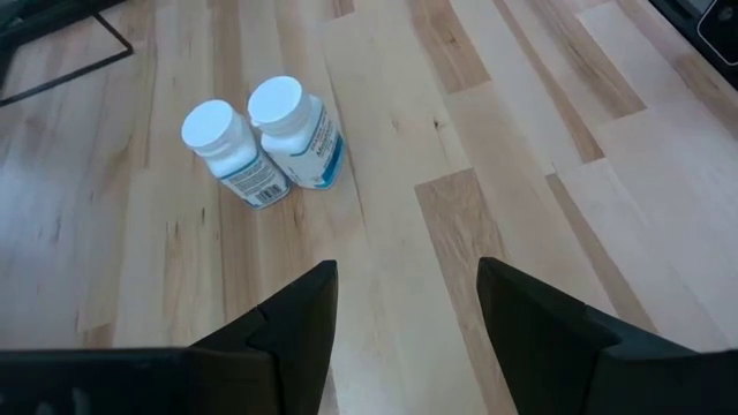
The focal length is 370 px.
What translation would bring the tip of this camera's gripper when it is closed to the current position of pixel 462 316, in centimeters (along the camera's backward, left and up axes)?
(-12.7, -4.7, -4.7)

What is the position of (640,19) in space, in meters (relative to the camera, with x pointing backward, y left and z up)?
(-0.299, -0.217, 0.156)

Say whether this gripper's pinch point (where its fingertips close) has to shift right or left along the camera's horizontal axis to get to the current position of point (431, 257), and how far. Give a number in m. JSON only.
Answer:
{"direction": "right", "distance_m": 0.031}

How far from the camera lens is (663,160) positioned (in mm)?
247

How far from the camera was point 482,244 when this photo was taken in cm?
25.3

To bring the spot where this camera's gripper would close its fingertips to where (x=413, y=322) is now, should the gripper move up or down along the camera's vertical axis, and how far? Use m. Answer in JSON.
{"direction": "down", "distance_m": 0.053}

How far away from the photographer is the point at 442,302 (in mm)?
244

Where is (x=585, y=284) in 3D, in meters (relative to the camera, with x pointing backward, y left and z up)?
(-0.227, -0.130, -0.044)

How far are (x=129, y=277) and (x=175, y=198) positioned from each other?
77mm

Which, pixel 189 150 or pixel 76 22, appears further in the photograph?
pixel 76 22

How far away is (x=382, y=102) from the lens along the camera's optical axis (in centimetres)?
32.8

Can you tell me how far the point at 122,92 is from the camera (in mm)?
431

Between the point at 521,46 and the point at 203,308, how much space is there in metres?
0.336

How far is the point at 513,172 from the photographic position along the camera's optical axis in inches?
10.62

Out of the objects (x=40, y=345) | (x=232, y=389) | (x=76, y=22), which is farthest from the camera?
(x=76, y=22)

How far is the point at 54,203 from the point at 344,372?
13.99 inches

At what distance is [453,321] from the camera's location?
0.237m

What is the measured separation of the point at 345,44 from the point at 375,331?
27.9 centimetres

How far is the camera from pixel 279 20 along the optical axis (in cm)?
41.6

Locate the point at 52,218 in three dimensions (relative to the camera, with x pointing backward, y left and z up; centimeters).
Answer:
(-36.9, 32.0, -0.7)

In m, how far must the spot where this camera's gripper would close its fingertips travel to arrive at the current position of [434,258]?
0.152

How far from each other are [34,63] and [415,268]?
60.8 centimetres

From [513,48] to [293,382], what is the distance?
1.089 feet

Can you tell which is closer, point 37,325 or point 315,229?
point 315,229

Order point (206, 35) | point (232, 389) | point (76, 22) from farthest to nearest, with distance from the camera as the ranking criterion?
point (76, 22) > point (206, 35) > point (232, 389)

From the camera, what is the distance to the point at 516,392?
0.084 meters

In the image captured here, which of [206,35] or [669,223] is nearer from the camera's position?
[669,223]
